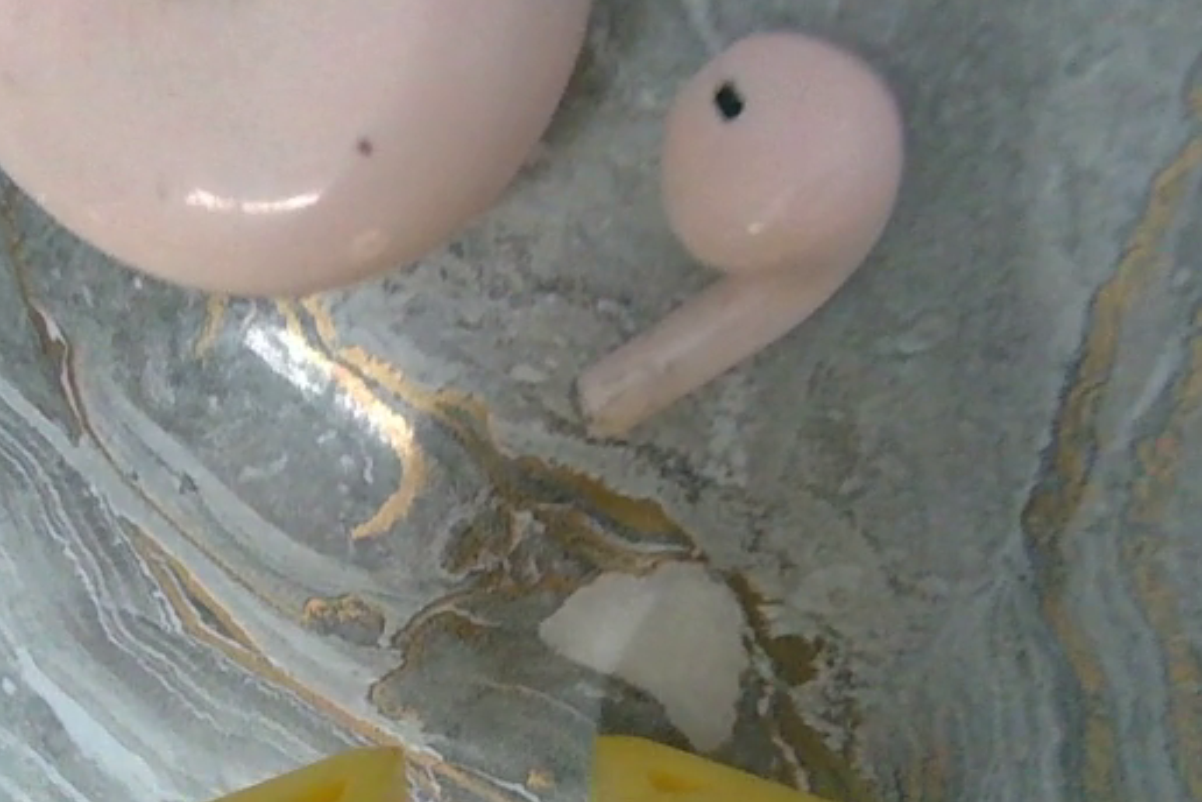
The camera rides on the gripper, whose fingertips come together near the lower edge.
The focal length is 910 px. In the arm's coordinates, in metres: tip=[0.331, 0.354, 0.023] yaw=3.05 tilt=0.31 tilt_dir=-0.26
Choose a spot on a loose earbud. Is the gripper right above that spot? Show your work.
Loose earbud: at (762, 173)
Going straight down, the gripper lands at: (515, 743)
Error right in the picture ≈ 0.020 m
Error up in the picture ≈ 0.062 m
Picture right, in the arm's axes = (cos(yaw), sin(yaw)) = (cos(3.05), sin(3.05)) = (-0.996, 0.091)
Picture up, in the arm's axes = (-sin(yaw), cos(yaw)) = (-0.091, -0.996)
Move = error right · picture right + error up · picture up = 0.020 · (-0.996, 0.091) + 0.062 · (-0.091, -0.996) = (-0.026, -0.060) m
Target = tip + move = (0.331, 0.354) + (-0.026, -0.060) = (0.305, 0.294) m
Length of the move = √((-0.026)² + (-0.060)²) = 0.065 m
Lined up (within 0.02 m)? 0.065 ≥ 0.02, so no
